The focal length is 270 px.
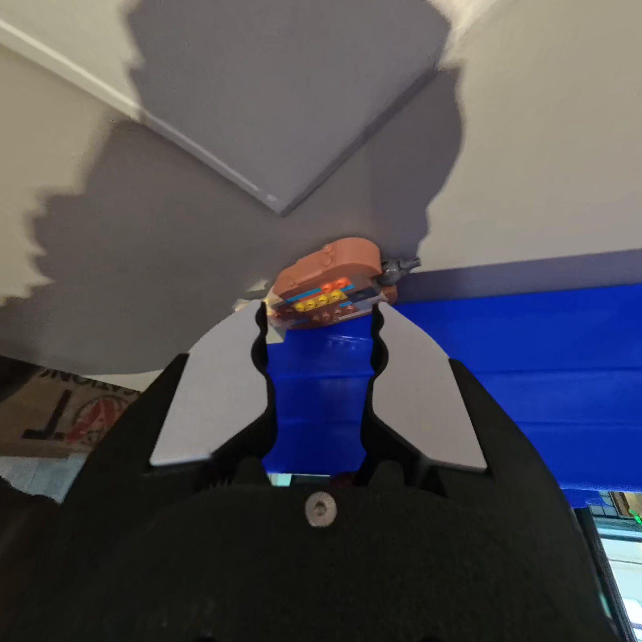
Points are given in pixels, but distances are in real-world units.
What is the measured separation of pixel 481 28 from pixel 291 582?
0.413 ft

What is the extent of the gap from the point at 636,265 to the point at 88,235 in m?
0.28

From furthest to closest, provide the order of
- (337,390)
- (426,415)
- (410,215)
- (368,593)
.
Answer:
1. (337,390)
2. (410,215)
3. (426,415)
4. (368,593)

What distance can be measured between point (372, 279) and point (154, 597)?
12.2 cm

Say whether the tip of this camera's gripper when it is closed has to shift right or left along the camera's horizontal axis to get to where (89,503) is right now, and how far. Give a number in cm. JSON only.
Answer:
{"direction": "left", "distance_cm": 4.5}

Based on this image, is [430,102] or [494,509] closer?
[494,509]

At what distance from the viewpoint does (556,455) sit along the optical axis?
0.374 feet

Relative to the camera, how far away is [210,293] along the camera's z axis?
0.18m

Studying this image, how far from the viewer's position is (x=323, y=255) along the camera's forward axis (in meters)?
0.13

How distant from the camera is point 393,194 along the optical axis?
0.11 meters

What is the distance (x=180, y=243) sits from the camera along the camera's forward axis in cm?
13.9

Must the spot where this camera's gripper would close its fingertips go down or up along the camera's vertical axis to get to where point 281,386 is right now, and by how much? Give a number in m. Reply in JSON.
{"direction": "down", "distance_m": 0.046}

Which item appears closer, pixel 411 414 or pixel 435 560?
pixel 435 560

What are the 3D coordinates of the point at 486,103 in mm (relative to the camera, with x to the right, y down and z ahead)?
(51, -67, 83)

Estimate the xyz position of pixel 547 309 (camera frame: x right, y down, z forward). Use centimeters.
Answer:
(12.9, -0.7, 15.4)

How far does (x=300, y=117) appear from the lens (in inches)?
3.36

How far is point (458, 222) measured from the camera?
12.3 centimetres

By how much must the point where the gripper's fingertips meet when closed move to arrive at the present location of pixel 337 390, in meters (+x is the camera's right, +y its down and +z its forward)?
(0.009, 0.047, 0.004)

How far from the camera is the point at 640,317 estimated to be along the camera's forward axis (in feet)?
0.46

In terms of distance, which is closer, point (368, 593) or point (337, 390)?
point (368, 593)

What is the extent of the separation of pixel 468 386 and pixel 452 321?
89 millimetres

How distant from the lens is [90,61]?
0.232ft

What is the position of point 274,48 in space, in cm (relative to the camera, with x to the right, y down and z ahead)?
(-1.2, -7.2, 7.1)

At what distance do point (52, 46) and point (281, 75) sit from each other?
5.7 centimetres

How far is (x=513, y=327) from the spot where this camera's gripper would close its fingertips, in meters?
0.11

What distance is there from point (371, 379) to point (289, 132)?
8.5cm

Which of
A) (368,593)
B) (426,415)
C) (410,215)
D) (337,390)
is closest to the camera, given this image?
(368,593)
